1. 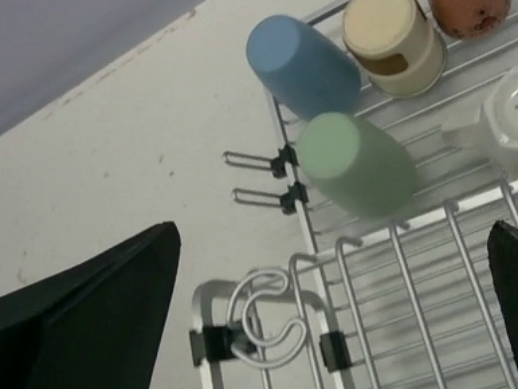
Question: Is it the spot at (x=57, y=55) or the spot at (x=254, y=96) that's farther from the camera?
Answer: the spot at (x=57, y=55)

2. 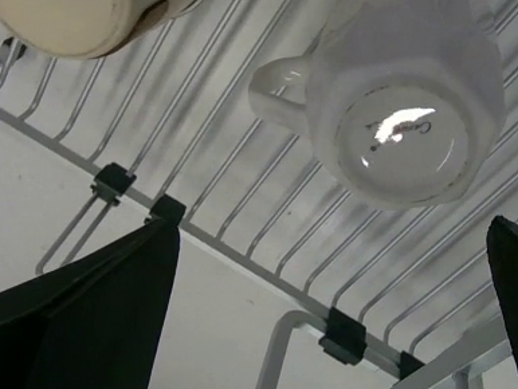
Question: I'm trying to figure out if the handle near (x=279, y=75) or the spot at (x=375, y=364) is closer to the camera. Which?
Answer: the handle near (x=279, y=75)

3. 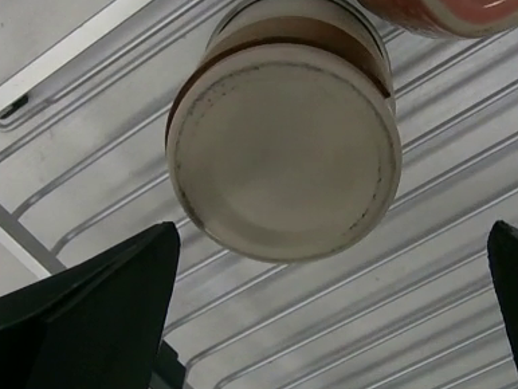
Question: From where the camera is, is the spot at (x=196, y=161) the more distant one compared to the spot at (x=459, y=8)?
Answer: yes

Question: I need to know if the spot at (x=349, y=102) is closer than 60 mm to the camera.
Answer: no

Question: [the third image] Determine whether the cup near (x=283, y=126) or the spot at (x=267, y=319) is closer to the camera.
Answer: the cup near (x=283, y=126)

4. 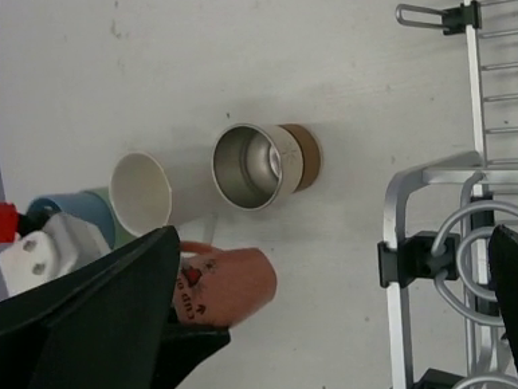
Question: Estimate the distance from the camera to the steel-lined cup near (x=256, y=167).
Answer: approx. 527 mm

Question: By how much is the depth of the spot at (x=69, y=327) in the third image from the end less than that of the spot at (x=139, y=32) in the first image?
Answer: 640 mm

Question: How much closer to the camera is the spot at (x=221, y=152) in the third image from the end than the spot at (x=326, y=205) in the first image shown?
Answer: 154 mm

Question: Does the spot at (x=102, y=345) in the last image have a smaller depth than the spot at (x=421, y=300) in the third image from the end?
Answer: yes

